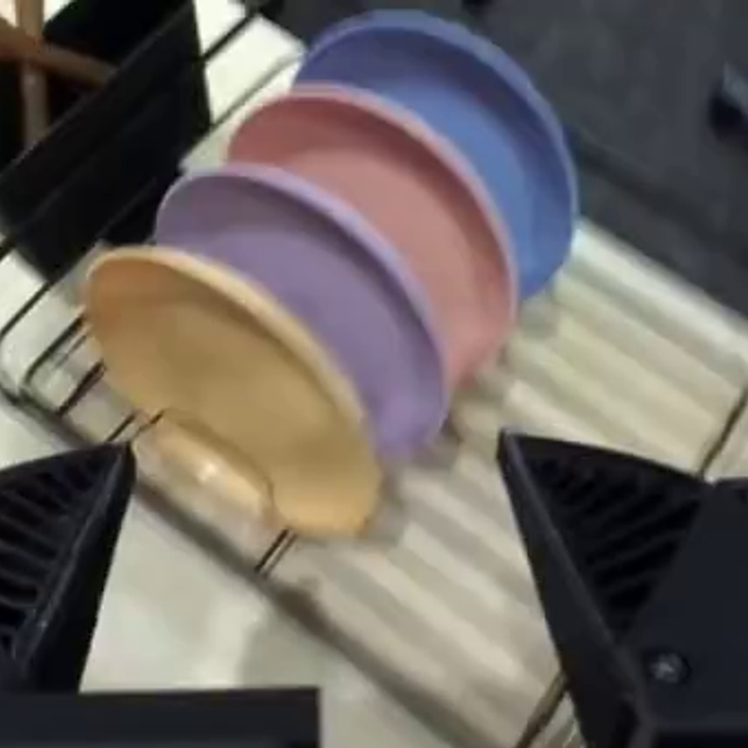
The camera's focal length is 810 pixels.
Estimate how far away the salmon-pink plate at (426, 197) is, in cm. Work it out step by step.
True span: about 15.5 cm
Edges: (285, 96), (510, 326)
Span in pixels = sqrt((510 - 285)^2 + (326 - 96)^2) = 322 px
Depth = focal length * true span / span in pixels = 810 * 15.5 / 322 = 39.0 cm
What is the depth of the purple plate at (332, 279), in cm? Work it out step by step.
True span: about 15.6 cm
Edges: (200, 173), (446, 407)
Span in pixels = sqrt((446 - 200)^2 + (407 - 173)^2) = 340 px
Depth = focal length * true span / span in pixels = 810 * 15.6 / 340 = 37.2 cm
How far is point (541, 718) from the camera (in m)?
0.424
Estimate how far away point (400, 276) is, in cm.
32.7
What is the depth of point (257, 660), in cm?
43.4
